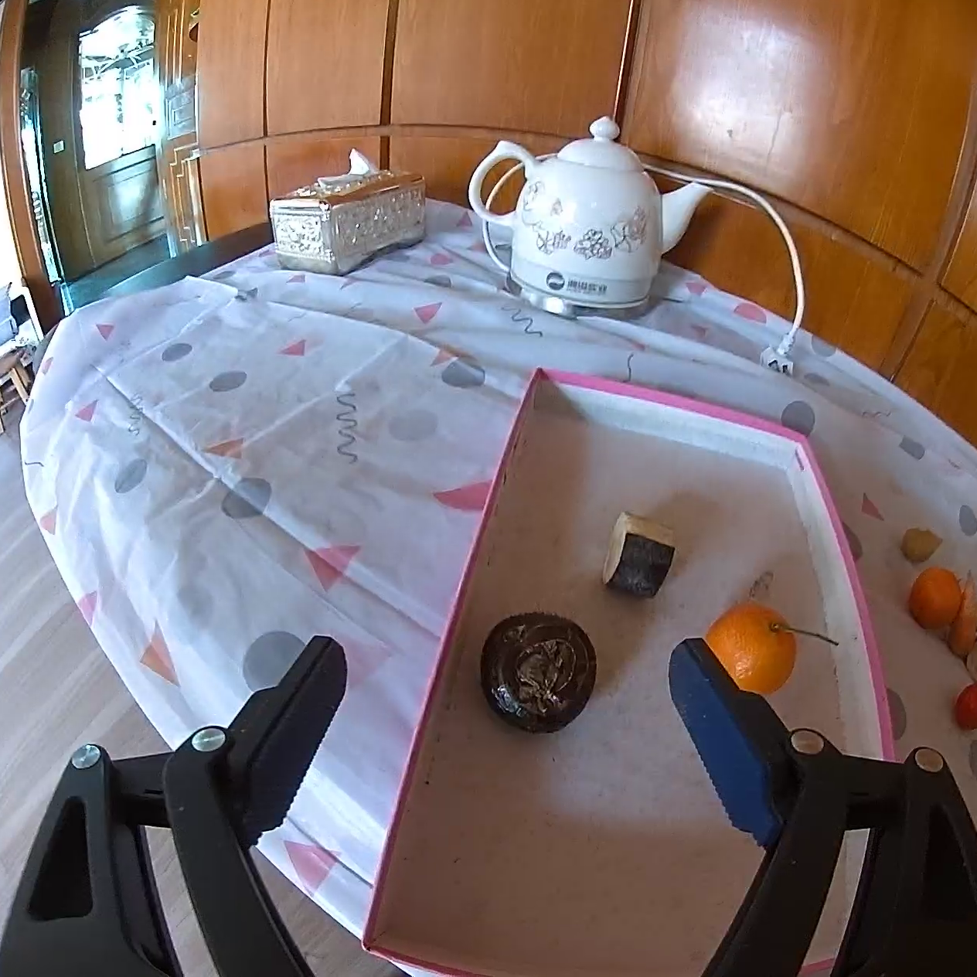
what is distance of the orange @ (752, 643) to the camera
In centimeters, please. Maybe 16.1 cm.
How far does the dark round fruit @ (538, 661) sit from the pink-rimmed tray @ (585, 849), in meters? About 0.073 m.
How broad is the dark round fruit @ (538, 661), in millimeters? About 41 mm across.
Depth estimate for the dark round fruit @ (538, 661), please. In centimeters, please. Estimated at 15.9 cm.
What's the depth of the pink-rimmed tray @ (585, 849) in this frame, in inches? Its depth is about 5.2 in.
